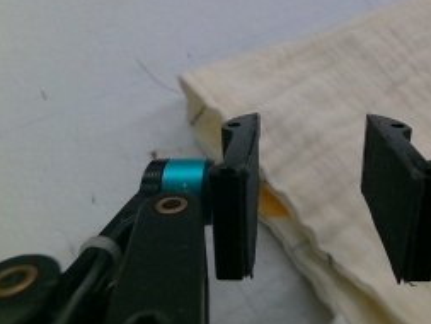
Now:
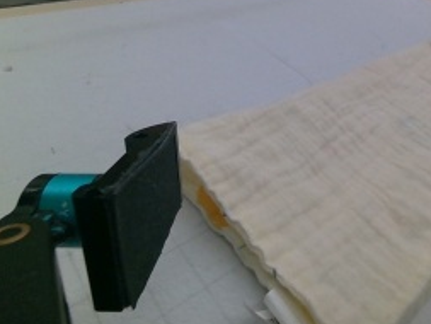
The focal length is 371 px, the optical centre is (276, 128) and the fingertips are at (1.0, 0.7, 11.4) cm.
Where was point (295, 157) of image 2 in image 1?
[353, 103]
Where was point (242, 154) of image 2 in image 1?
[287, 95]
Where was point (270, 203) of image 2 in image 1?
[322, 165]
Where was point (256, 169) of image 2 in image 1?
[305, 117]
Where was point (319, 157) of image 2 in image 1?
[383, 105]
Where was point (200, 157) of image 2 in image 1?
[230, 102]
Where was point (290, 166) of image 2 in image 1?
[347, 114]
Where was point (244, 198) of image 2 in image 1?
[290, 158]
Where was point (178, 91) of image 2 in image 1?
[200, 8]
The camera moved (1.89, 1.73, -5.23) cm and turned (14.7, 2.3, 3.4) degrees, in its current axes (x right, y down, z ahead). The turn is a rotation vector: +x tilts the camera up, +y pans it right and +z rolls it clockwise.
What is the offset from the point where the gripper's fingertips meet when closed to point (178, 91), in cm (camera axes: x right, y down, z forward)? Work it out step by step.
Same point in image 1: (200, 8)
Lens distortion: small
Corrected for the turn = (200, 8) rotated by (-14.7, -2.3, -3.4) degrees = (184, 111)
Disparity in y = 111 - 91 = 20 px
Pixels from centre = 111 - 128 = -17 px
Depth = (focal length × move down - pixels from centre × move ahead) / disparity = (371 × 1.73 - (-17) × (-5.23)) / 20 = (641.83 - 88.91) / 20 = 552.92 / 20 = 27.6 cm
Right of the camera = (x - centre x) × depth / focal length = (178 - 276) × 27.6 / 371 = -7.3 cm
Down from the camera = (y - centre y) × depth / focal length = (91 - 128) × 27.6 / 371 = -2.8 cm
Offset = (right, down, depth) - fingertips = (-7.3, -2.8, 27.6) - (1.0, 0.7, 11.4) = (-8.3, -3.5, 16.2) cm
Is that point where the fingertips would close? no
